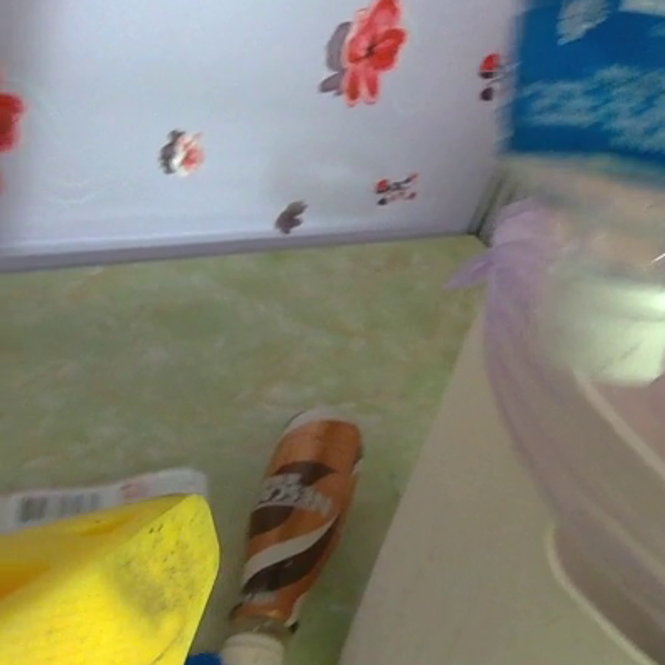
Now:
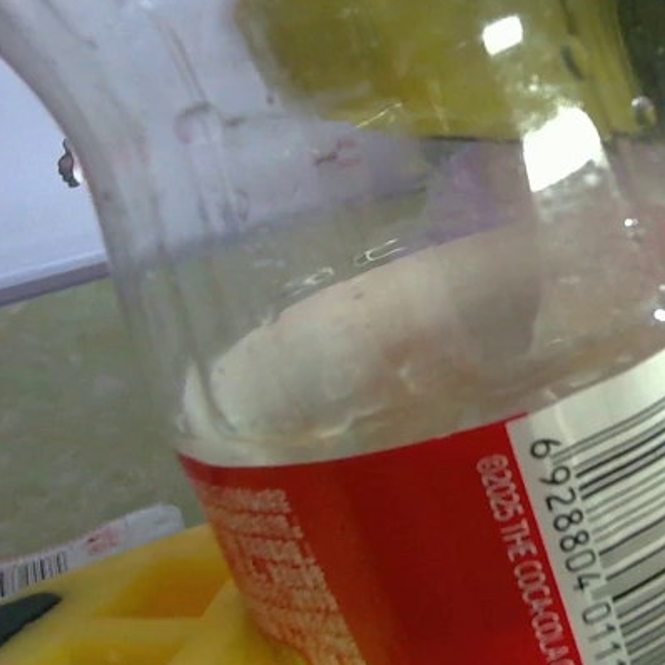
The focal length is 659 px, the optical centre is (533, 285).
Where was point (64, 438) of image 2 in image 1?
[112, 395]
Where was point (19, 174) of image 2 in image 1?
[127, 153]
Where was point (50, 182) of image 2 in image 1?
[150, 166]
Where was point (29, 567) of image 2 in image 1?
[67, 498]
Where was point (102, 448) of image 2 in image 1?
[143, 411]
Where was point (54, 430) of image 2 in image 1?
[105, 385]
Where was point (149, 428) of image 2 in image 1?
[187, 402]
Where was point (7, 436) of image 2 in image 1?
[64, 383]
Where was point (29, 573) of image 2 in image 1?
[67, 504]
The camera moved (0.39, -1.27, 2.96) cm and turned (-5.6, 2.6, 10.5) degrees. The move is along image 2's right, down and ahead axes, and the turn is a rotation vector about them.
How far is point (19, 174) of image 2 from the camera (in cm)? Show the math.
In image 1: (127, 153)
Lens distortion: too large to triangulate
Estimated depth: about 48.7 cm
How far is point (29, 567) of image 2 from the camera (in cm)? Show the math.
In image 1: (67, 498)
Lens distortion: small
Without the rotation = (67, 498) rotated by (5.6, -2.6, -10.5) degrees = (79, 518)
Parallax in x = 79 - 29 = 50 px
Pixels from centre = 79 - 533 = -454 px
Depth = (focal length * move right - pixels from centre * move ahead) / parallax = (659 * 0.39 - (-454) * 2.96) / 50 = (257.01 - (-1343.84)) / 50 = 1600.85 / 50 = 32.0 cm
